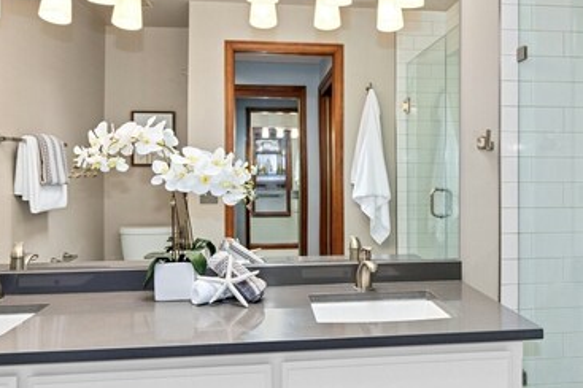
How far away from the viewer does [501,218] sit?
2.05 metres

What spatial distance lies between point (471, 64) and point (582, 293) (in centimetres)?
99

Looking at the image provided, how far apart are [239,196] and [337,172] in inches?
16.6

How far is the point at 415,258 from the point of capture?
2.04 m

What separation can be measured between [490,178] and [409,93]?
0.47m

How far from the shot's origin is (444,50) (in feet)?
6.55

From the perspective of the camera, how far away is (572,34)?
1.90 m

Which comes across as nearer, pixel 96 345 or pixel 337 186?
pixel 96 345

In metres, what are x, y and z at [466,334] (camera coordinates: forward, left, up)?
(1.41, -0.47, -0.38)

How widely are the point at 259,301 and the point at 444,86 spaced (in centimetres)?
109

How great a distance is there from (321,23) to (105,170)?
3.16 ft

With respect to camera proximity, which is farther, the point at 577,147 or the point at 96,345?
the point at 577,147

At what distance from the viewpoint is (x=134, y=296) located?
6.11ft

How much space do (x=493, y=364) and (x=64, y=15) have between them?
6.05 feet

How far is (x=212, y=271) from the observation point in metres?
1.83

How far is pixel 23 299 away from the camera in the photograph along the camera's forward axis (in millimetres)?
1849

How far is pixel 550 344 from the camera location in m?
2.07

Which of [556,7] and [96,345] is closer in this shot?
[96,345]

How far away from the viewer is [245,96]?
1.96m

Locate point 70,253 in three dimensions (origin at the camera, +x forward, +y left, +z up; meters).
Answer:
(1.96, 0.80, -0.21)

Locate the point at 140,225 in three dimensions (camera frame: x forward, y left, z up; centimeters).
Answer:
(197, 55, -11)
